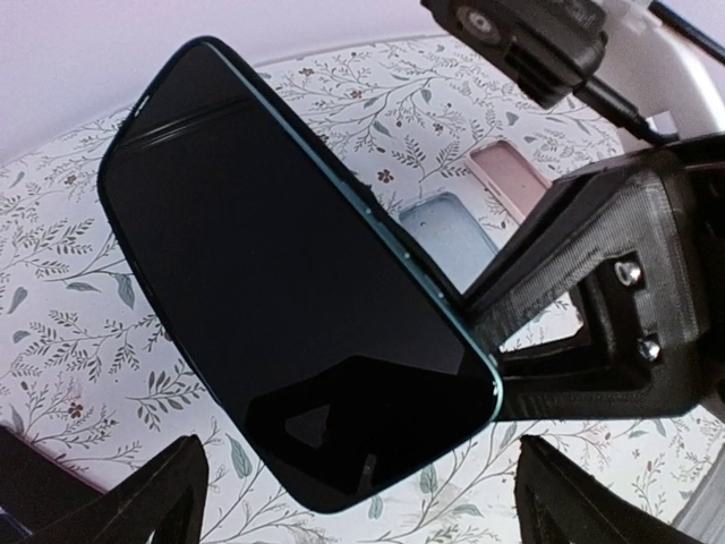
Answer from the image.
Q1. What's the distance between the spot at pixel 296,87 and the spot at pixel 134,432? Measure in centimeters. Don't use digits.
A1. forty centimetres

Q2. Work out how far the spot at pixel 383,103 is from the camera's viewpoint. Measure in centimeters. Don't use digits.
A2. forty-three centimetres

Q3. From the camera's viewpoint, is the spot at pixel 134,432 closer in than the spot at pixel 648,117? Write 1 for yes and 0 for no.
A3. 0

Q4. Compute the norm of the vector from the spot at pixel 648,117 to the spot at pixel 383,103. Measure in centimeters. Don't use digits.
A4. thirty-nine centimetres

